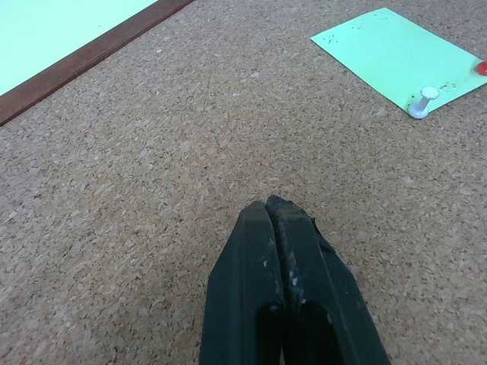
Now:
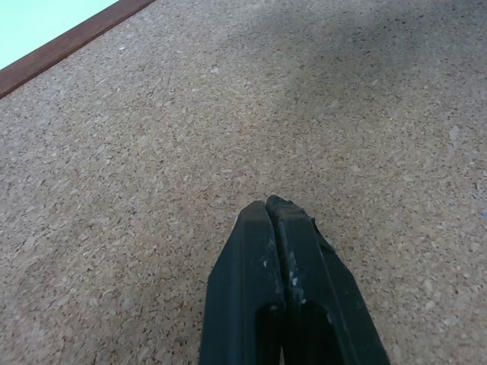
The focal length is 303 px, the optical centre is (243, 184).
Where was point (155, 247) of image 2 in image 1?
[204, 257]
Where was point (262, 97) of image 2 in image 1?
[306, 103]
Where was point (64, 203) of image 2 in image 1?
[108, 208]
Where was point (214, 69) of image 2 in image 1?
[254, 74]
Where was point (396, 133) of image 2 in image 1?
[448, 143]
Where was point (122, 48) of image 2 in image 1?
[159, 51]
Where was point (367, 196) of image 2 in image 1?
[422, 209]
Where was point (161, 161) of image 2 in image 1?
[205, 167]
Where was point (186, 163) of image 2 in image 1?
[231, 170]
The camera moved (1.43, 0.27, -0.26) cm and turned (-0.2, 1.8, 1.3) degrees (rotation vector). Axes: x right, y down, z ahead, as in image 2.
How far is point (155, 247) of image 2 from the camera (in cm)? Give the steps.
Match in image 1: (204, 257)
Lens distortion: small
Without the rotation = (204, 257) rotated by (0.2, -1.8, -1.3) degrees = (196, 257)
Parallax in x = 196 - 155 = 41 px
Pixels from centre = 196 - 243 = -47 px
Depth = (focal length · move right - pixels from centre · move ahead) / parallax = (303 · 1.43 - (-47) · (-0.26)) / 41 = (433.29 - 12.22) / 41 = 421.07 / 41 = 10.3 cm
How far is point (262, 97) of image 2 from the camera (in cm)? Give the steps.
Match in image 1: (306, 103)
Lens distortion: small
Without the rotation = (306, 103) rotated by (0.2, -1.8, -1.3) degrees = (294, 101)
Parallax in x = 294 - 262 = 32 px
Pixels from centre = 294 - 243 = 51 px
Depth = (focal length · move right - pixels from centre · move ahead) / parallax = (303 · 1.43 - 51 · (-0.26)) / 32 = (433.29 - (-13.26)) / 32 = 446.55 / 32 = 14.0 cm
